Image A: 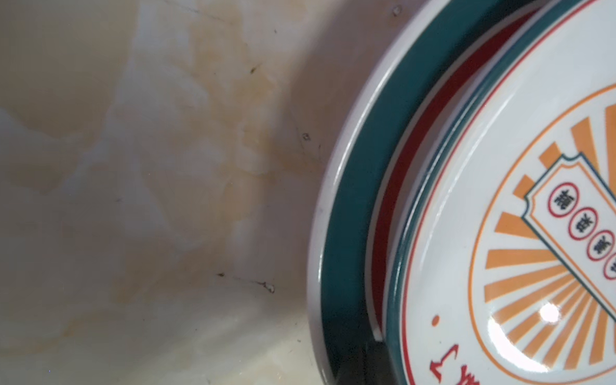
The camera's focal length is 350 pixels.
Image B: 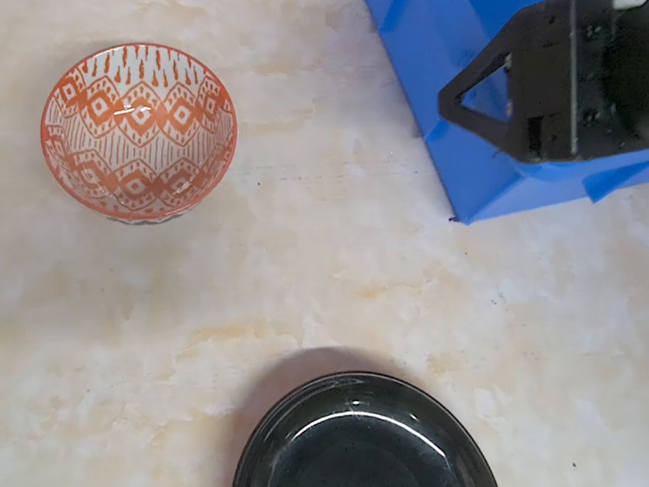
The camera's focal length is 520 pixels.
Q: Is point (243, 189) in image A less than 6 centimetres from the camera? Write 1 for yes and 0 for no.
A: 0
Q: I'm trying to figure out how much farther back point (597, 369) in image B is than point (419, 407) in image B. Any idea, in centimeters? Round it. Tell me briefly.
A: Roughly 7 centimetres.
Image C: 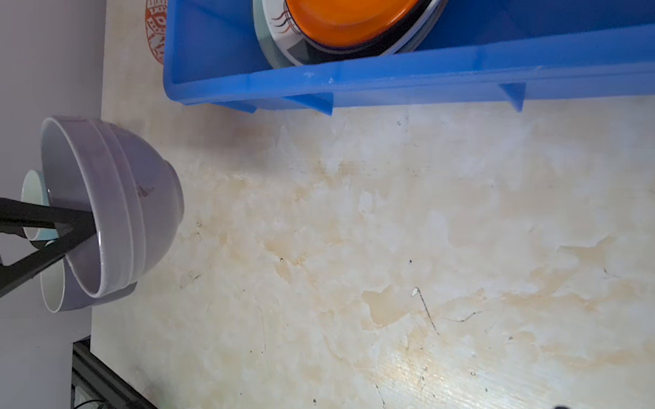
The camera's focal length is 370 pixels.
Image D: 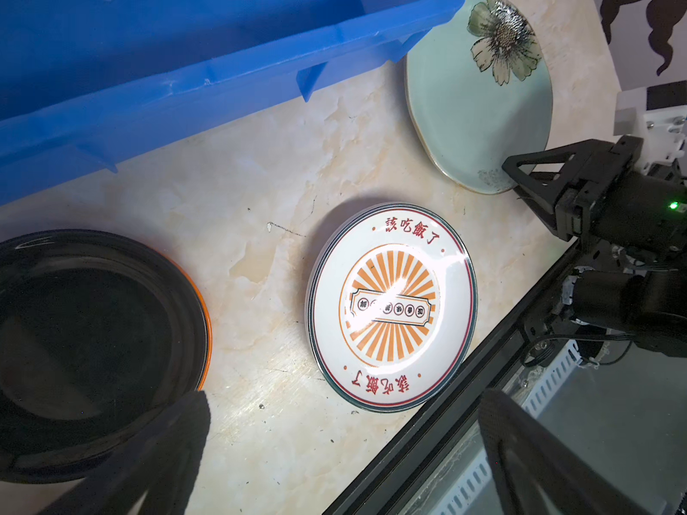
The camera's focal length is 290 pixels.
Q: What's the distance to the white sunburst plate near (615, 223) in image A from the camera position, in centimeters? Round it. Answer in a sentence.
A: The white sunburst plate near (615, 223) in image A sits about 11 centimetres away.
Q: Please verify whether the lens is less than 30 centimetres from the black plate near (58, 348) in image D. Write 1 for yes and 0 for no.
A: 1
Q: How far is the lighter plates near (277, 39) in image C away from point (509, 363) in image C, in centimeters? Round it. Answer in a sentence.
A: That's roughly 28 centimetres.
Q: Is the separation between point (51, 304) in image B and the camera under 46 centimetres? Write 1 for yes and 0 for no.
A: 1
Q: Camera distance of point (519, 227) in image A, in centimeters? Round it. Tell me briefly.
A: 10 centimetres from the camera.
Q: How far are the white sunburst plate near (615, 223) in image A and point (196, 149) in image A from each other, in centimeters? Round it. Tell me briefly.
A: 13 centimetres or so.
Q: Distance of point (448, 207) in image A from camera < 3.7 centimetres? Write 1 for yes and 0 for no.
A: 0
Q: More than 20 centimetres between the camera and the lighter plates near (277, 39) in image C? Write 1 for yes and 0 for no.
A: 1
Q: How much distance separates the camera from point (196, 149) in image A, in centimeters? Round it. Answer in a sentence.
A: The camera is 9 centimetres from point (196, 149) in image A.
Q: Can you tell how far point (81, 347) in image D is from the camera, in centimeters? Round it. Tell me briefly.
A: Maybe 20 centimetres.
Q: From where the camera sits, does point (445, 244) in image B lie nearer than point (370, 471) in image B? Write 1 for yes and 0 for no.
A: 0
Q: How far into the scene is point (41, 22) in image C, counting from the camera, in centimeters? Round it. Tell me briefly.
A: About 63 centimetres from the camera.
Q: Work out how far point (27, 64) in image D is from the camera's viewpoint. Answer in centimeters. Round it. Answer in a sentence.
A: The camera is 18 centimetres from point (27, 64) in image D.
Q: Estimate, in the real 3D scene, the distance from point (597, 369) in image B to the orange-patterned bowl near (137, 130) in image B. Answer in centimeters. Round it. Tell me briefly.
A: About 34 centimetres, straight-line.
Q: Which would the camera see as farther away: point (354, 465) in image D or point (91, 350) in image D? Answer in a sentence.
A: Point (354, 465) in image D lies farther out.
